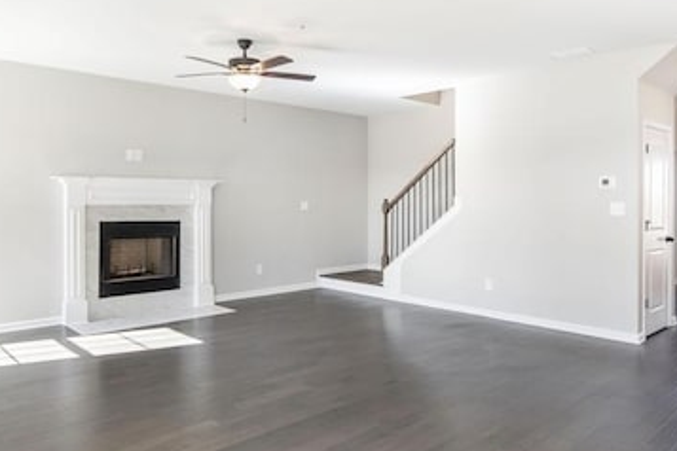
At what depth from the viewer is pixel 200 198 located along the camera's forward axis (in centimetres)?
722

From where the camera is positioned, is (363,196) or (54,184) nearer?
(54,184)

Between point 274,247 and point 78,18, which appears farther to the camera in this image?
point 274,247

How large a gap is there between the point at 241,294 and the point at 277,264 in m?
0.75

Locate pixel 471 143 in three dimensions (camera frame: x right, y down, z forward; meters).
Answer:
(1.59, -1.00, 6.72)

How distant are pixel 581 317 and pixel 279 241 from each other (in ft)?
13.9

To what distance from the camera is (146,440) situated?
335 cm

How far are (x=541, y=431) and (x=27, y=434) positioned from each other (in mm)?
3060

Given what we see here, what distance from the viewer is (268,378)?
447 cm

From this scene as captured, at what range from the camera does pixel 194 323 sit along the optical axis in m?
6.38

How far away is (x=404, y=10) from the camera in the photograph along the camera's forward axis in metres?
4.14

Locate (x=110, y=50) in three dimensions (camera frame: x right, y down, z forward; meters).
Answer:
(-2.17, -1.68, 5.30)

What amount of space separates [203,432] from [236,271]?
446 centimetres

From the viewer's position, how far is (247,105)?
25.6 feet

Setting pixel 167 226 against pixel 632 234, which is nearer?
pixel 632 234

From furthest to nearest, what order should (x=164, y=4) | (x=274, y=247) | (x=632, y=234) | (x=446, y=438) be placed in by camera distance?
(x=274, y=247) → (x=632, y=234) → (x=164, y=4) → (x=446, y=438)

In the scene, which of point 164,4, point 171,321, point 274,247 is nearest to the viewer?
point 164,4

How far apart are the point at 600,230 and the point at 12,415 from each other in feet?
17.2

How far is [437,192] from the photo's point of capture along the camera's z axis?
8542 millimetres

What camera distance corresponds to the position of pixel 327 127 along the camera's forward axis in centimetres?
890

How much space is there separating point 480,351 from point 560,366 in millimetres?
704

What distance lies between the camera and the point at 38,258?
605 cm

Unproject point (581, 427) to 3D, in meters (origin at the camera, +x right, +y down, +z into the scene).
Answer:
(1.48, 1.22, 3.52)
